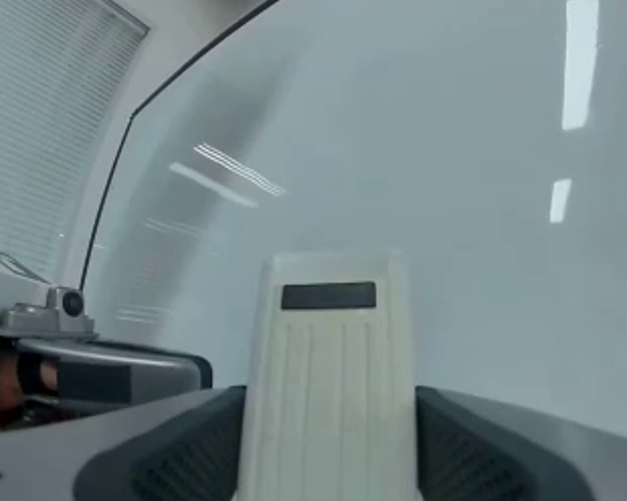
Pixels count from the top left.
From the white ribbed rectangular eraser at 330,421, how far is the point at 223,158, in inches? about 12.3 inches
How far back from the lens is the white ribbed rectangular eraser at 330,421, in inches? about 3.4 inches
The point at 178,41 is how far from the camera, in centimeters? about 111.1 centimeters
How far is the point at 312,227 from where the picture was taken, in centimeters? about 22.2 centimeters
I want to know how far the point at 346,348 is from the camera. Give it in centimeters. about 9.6 centimeters
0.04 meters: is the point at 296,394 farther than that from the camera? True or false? true
